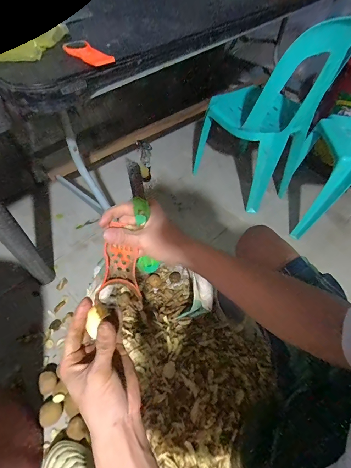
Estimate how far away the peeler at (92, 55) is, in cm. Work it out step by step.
Edge pixels: (68, 43), (109, 64)
Actual size ≈ 10.0 cm
Apparent size = √((109 - 68)² + (64 - 43)²) = 46 px
Focal length ≈ 260 px
Depth = focal length · actual size / apparent size = 260 · 10.0 / 46 = 56.5 cm
